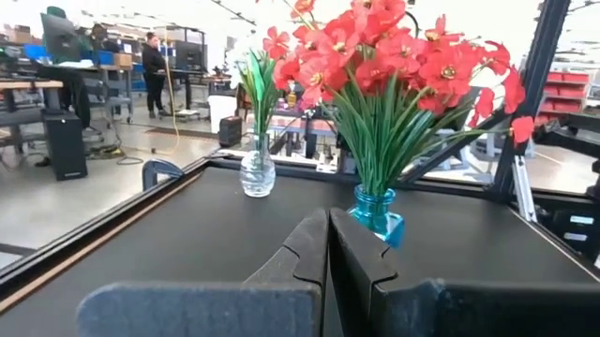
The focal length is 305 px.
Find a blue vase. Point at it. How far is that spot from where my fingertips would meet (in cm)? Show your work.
Where the fingertips would meet: at (330, 224), depth ≈ 11.0 cm
Blue vase: at (377, 214), depth ≈ 35.3 cm
Forward = object depth − fingertip depth = 35.3 − 11.0 = 24.3 cm
Right of the fingertips ≈ 7.7 cm
Down from the fingertips ≈ 3.2 cm
Straight-line distance = √(forward² + right² + down²) = √(24.3² + 7.7² + 3.2²) = 25.7 cm
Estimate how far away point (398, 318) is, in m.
0.050
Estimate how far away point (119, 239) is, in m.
0.457
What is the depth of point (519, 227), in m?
0.588
